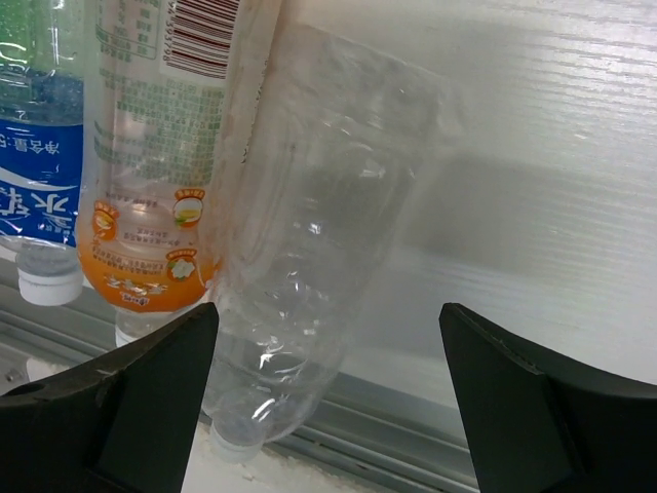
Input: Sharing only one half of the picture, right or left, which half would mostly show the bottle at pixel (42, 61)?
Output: left
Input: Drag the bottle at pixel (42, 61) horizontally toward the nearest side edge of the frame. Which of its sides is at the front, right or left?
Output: left
